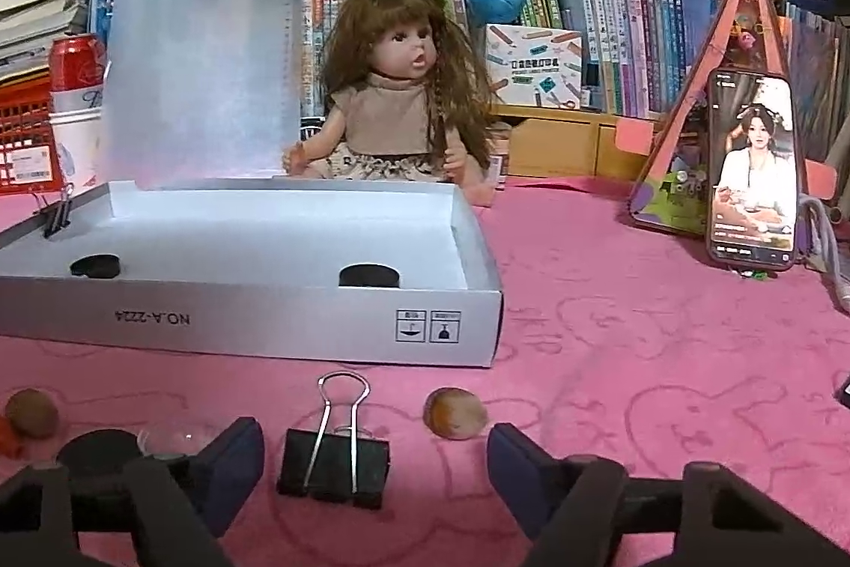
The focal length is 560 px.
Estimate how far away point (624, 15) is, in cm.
59.1
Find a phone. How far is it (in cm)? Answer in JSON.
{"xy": [754, 171], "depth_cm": 37.2}
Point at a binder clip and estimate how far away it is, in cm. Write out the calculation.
Location: (321, 465)
Edge pixels: (292, 428), (388, 445)
Apparent size = sqrt((388 - 292)^2 + (445 - 428)^2) = 97 px
Real size: about 3.2 cm
Distance from the camera = focal length * real size / apparent size = 560 * 3.2 / 97 = 18.5 cm
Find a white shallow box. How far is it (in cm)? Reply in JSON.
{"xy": [226, 266], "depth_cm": 34.8}
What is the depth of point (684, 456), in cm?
18.4
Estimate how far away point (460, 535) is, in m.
0.154
